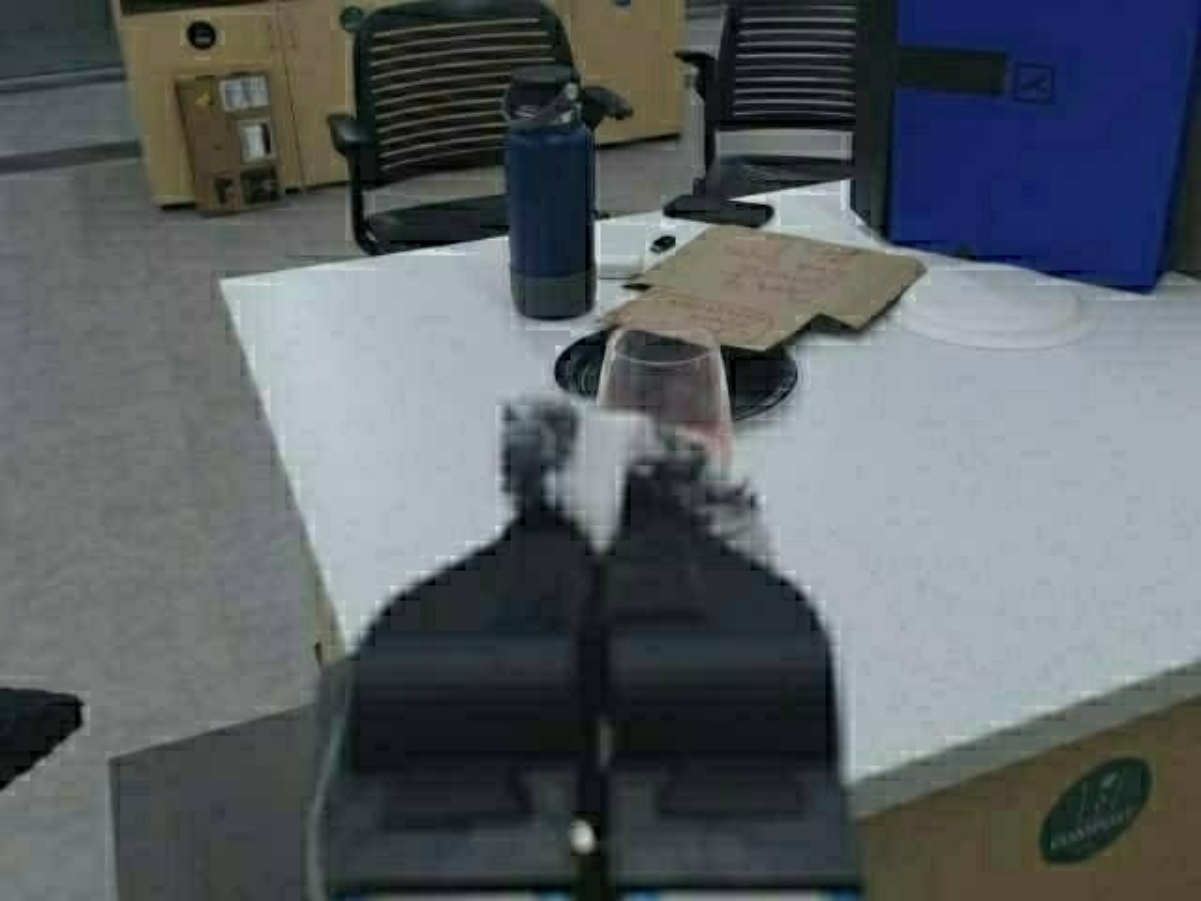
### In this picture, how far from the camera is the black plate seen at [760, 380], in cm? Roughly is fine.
108 cm

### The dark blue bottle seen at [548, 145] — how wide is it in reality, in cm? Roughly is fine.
8 cm

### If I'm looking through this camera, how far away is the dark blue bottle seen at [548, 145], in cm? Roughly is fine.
114 cm

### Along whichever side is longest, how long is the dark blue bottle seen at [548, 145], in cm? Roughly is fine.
24 cm

